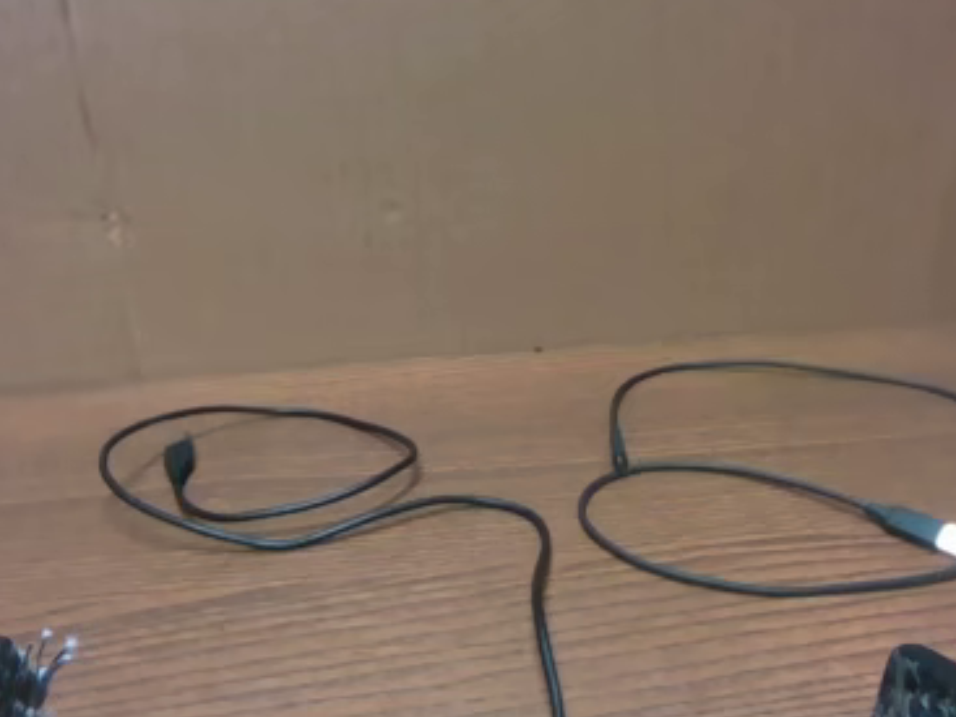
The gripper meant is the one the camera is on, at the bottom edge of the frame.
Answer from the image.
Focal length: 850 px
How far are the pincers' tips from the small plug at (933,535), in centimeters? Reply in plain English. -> The gap from the gripper tips to the small plug at (933,535) is around 38.9 cm.
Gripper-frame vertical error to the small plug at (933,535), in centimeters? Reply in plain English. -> For the arm to point straight at the small plug at (933,535), its up/down shift in gripper coordinates is 16.7 cm down.
